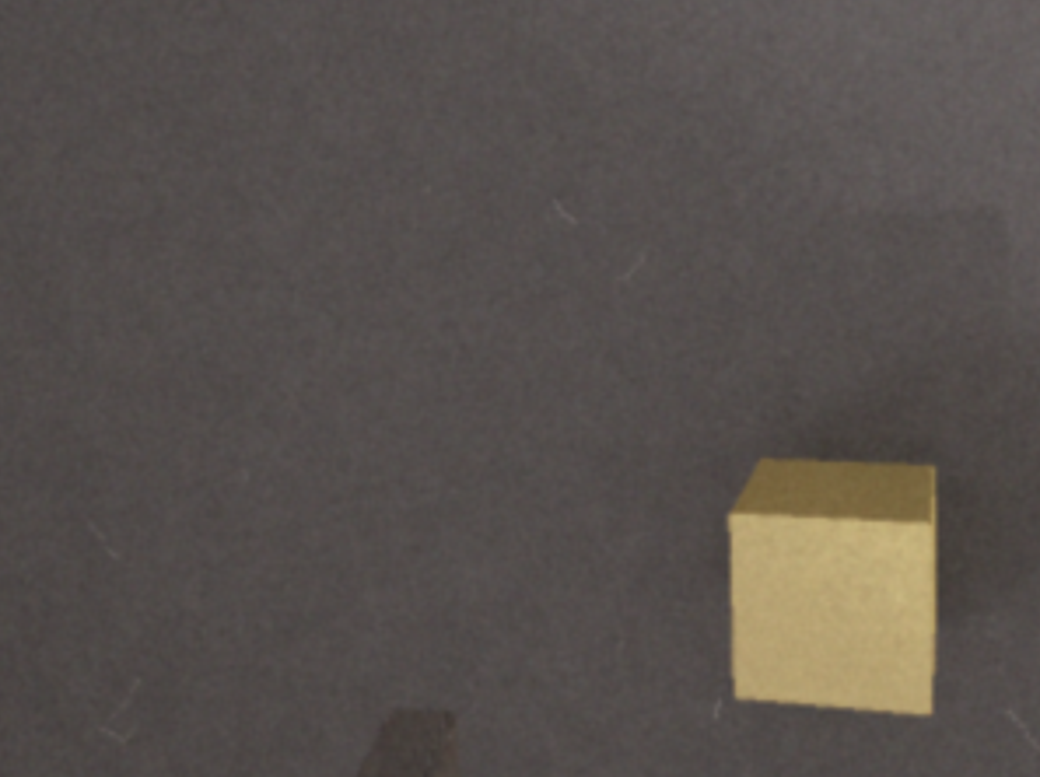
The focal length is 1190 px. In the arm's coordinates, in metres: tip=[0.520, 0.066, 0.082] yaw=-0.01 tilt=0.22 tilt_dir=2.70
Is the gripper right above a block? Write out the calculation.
Block: at (835, 586)
Where the gripper would land: (807, 612)
Offset right in the picture ≈ 0.005 m
Offset up in the picture ≈ 0.006 m
Picture right, in the arm's axes = (cos(yaw), sin(yaw)) = (cos(-0.01), sin(-0.01)) = (1.000, -0.010)
Picture up, in the arm's axes = (-sin(yaw), cos(yaw)) = (0.010, 1.000)
Move = offset right * picture right + offset up * picture up = 0.005 * (1.000, -0.010) + 0.006 * (0.010, 1.000) = (0.005, 0.006) m
Goal = tip + move = (0.520, 0.066) + (0.005, 0.006) = (0.525, 0.072) m
Length of the move = sqrt(0.005^2 + 0.006^2) = 0.008 m
Lined up (within 0.02 m)? 0.008 < 0.02, so yes
